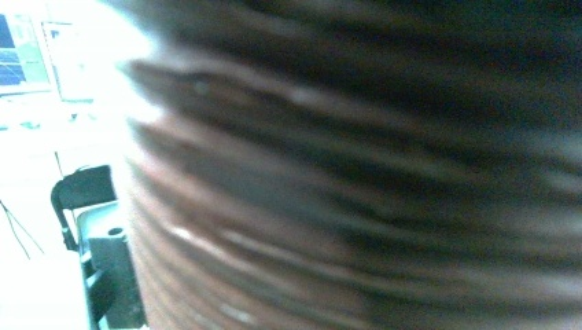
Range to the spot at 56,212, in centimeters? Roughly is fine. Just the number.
93
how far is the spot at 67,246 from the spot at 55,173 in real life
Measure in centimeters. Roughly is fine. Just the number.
36
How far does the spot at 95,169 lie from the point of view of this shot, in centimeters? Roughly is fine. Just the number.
93
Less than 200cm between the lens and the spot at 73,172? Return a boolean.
true
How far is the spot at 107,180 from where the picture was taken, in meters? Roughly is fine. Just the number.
0.97
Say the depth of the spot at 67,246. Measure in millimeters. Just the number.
1021
